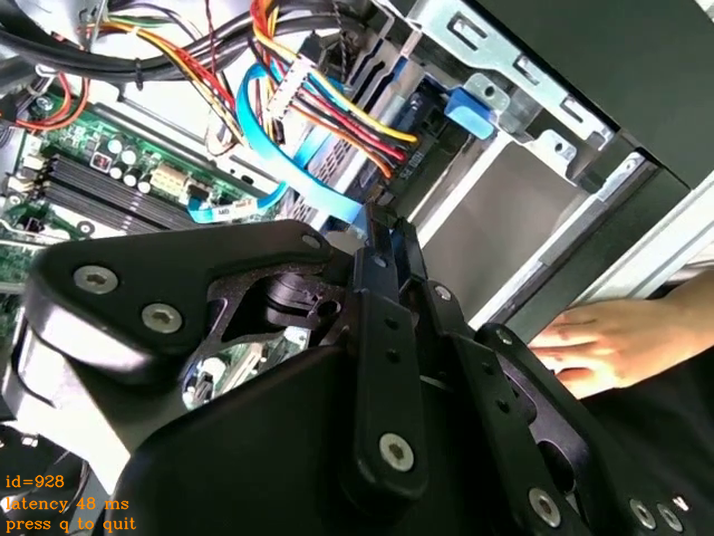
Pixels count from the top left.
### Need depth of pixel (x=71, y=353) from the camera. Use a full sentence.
Pixel (x=71, y=353) is at a depth of 2.6 inches.

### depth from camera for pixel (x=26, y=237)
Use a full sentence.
In this image, the depth of pixel (x=26, y=237) is roughly 11.5 inches.

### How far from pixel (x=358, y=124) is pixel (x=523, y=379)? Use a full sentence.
Pixel (x=523, y=379) and pixel (x=358, y=124) sit about 3.7 inches from each other.

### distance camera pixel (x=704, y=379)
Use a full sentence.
Seen from the camera, pixel (x=704, y=379) lies at a depth of 22.4 inches.

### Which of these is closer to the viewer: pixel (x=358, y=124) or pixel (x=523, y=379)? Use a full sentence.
Of pixel (x=358, y=124) and pixel (x=523, y=379), the lower depth value goes to pixel (x=523, y=379).

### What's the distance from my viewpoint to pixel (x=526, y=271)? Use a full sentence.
Pixel (x=526, y=271) is at a depth of 7.1 inches.

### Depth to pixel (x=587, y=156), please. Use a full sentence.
From the viewpoint of this photo, pixel (x=587, y=156) is 6.2 inches away.

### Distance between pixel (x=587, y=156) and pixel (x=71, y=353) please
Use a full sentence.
The actual distance between pixel (x=587, y=156) and pixel (x=71, y=353) is close to 6.4 inches.

